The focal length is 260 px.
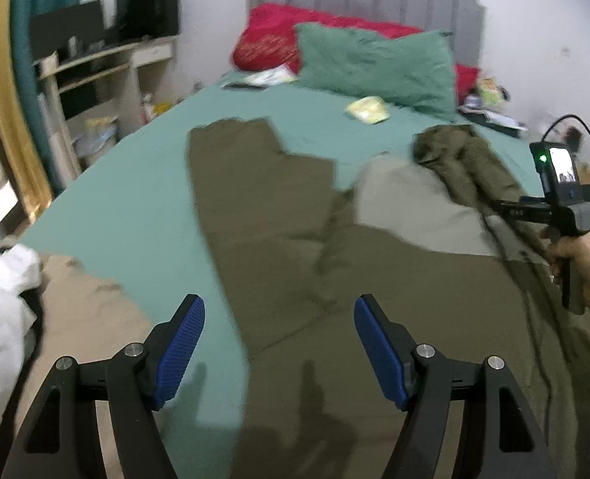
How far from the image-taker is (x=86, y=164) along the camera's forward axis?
1.013 metres

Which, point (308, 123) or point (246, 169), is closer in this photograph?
point (246, 169)

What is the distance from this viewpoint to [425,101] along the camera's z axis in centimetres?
74.5

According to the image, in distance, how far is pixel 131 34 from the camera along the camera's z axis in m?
0.971

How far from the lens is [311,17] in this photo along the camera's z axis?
91.2 cm

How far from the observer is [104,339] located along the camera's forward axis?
5.61 inches

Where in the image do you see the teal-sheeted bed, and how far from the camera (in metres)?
[124, 213], 0.311 metres

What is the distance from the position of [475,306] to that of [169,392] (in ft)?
0.921

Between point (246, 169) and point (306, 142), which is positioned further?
point (306, 142)

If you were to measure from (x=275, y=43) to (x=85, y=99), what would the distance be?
1.179 m

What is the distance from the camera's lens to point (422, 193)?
0.336m

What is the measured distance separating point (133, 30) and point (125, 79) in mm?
356

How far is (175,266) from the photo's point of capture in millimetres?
259

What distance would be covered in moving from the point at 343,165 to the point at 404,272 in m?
0.250

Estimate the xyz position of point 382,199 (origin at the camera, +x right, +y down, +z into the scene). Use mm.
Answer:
(106, -47, 304)

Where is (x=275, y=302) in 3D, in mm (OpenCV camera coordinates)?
(-16, 52, 213)

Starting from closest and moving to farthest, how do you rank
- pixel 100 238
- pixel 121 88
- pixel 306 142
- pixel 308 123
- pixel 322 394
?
pixel 322 394, pixel 100 238, pixel 306 142, pixel 308 123, pixel 121 88

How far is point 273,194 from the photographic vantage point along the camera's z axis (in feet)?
1.028
